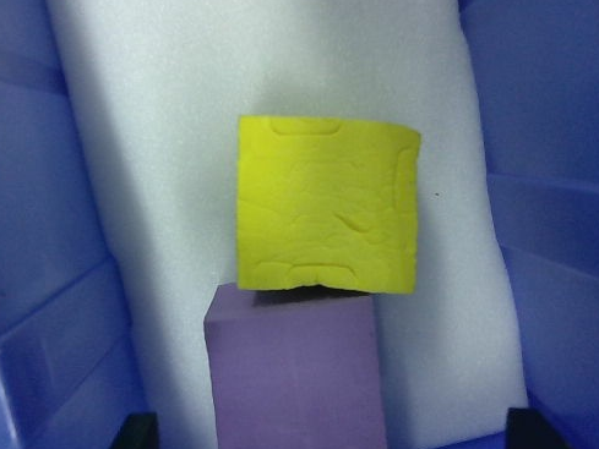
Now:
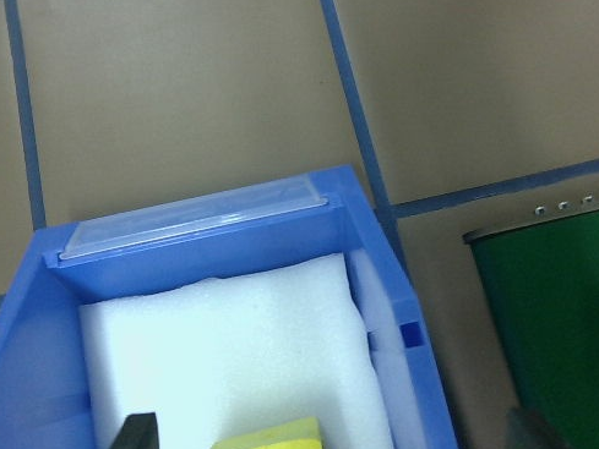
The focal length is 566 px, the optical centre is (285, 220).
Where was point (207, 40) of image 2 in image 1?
out of view
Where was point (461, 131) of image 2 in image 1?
out of view
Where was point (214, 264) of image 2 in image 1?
out of view
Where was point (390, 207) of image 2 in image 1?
out of view
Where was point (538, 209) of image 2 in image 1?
out of view
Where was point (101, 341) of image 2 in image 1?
out of view
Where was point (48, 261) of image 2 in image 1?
out of view
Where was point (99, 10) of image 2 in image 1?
out of view
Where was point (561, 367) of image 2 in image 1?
out of view
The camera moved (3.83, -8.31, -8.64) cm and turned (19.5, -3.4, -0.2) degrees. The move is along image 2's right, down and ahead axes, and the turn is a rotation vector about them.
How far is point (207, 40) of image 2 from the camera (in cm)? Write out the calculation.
Match in image 1: out of view, so can't triangulate
Estimated depth ~ 42.5 cm
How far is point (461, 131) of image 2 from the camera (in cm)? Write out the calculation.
Match in image 1: out of view, so can't triangulate
Estimated depth ~ 39.9 cm
